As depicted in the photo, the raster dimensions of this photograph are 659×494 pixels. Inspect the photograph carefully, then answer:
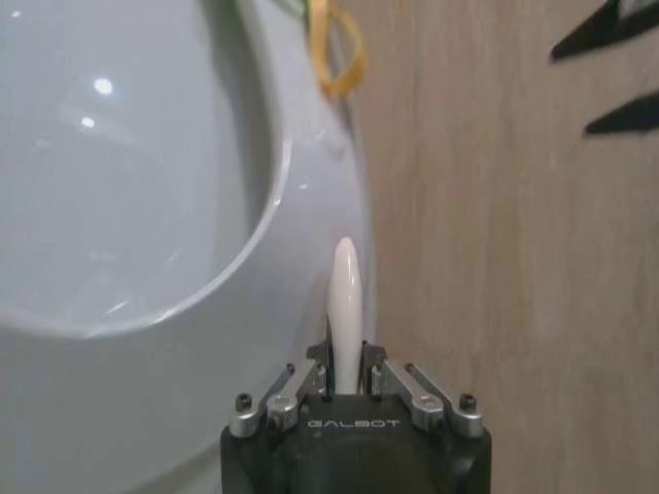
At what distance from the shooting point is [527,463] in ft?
1.382

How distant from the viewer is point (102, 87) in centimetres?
22.2

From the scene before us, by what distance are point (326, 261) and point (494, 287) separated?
331 millimetres

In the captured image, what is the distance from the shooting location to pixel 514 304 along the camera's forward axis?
45.2 cm

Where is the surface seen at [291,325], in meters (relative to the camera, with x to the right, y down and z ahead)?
(-0.027, 0.036, 0.217)

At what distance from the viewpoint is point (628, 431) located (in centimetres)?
37.0

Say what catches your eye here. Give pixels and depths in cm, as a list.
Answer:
- toilet brush (344, 304): 18.8 cm

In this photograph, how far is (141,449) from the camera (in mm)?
167

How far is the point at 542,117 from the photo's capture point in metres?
0.460

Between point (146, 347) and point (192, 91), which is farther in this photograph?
point (192, 91)

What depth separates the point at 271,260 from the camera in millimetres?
202

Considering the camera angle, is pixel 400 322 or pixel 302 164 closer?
pixel 302 164

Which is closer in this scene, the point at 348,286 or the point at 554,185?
the point at 348,286

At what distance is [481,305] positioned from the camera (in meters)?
0.479

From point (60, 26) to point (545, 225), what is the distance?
0.512 m

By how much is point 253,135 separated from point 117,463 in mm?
189

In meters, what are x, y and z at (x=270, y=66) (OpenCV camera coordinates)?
(-0.047, -0.103, 0.249)

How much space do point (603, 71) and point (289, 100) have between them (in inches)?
16.52
